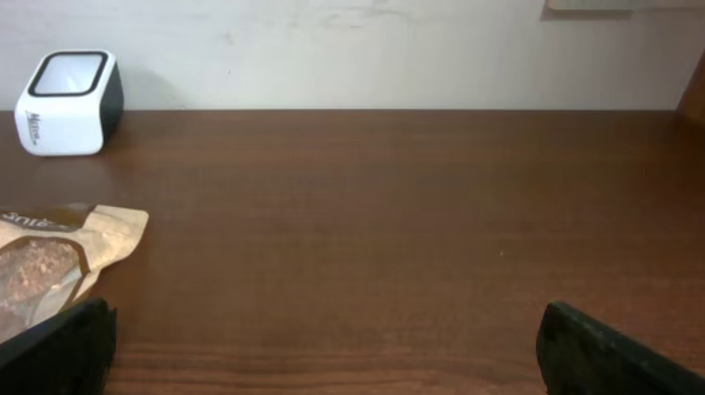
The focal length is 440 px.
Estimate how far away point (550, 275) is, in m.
0.352
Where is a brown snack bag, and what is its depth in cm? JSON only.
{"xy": [8, 262], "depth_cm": 29.9}
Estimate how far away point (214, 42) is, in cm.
59.3
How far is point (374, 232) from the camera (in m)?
0.396
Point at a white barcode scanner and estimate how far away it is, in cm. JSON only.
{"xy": [70, 105], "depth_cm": 48.1}
